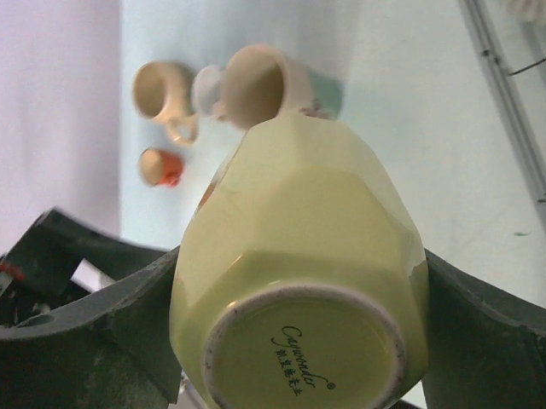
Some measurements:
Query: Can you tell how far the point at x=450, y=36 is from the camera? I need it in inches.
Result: about 15.3 inches
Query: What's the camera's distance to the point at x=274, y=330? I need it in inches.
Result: about 3.3 inches
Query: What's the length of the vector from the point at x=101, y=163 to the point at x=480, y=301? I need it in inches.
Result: about 35.2 inches
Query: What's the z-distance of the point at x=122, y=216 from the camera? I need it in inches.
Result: about 32.4 inches
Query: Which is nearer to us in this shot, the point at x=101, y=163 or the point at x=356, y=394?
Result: the point at x=356, y=394
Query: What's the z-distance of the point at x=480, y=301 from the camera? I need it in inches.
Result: about 3.2 inches
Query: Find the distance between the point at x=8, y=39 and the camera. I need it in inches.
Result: about 26.9 inches
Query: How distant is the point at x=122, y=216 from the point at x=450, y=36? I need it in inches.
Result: about 27.9 inches
